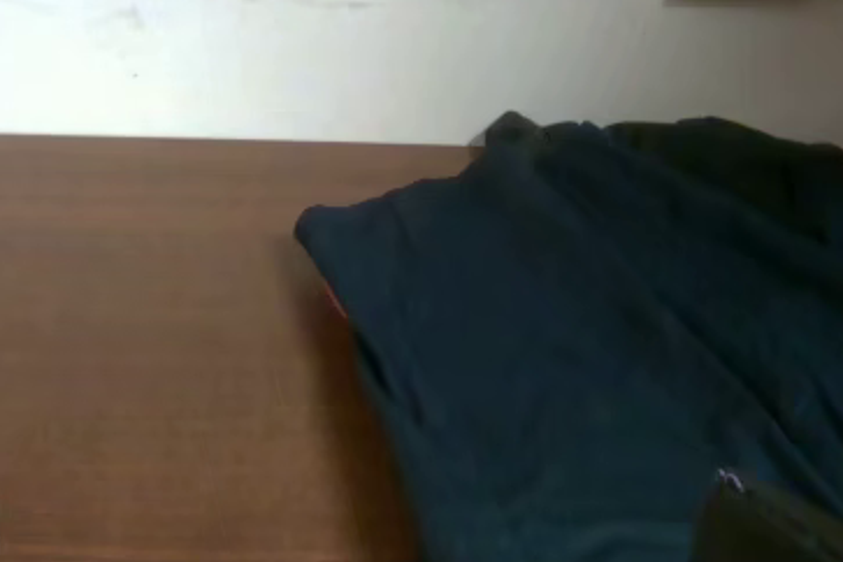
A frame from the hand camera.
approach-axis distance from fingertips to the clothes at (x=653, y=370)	21.3 cm.
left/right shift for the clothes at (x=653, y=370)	14.0 cm to the right.
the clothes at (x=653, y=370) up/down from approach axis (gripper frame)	13.0 cm down.
